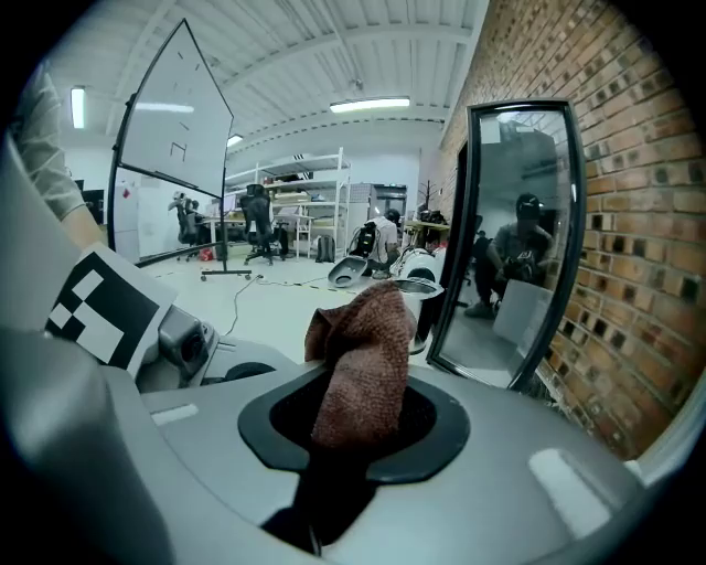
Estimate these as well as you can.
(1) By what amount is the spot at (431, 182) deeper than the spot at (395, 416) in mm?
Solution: 2790
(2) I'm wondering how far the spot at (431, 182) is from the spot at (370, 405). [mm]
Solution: 3713
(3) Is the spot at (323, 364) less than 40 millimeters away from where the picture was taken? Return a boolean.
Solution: false
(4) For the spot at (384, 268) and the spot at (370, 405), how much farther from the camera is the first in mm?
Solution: 1923
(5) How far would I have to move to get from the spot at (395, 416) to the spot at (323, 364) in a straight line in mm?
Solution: 48
